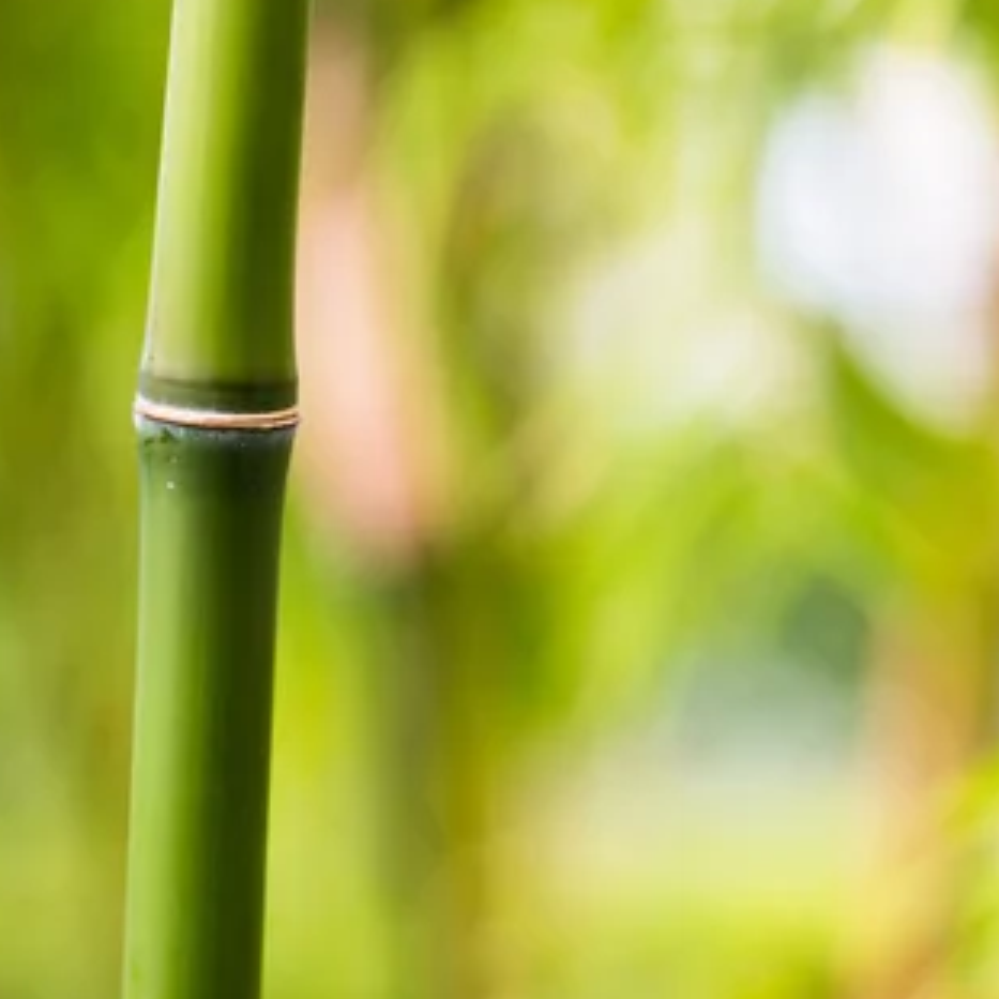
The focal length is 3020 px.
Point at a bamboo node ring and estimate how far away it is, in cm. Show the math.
Pixel: (213, 419)
Edge pixels: (133, 412), (297, 422)
Size in pixels = √((297 − 133)² + (422 − 412)²) = 164 px
True size ≈ 3.0 cm
Distance from the camera = focal length × true size ÷ size in pixels = 3020 × 3.0 ÷ 164 = 55.2 cm
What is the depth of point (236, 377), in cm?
55.1
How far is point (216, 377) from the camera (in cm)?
55.1
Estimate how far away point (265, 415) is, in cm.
55.6
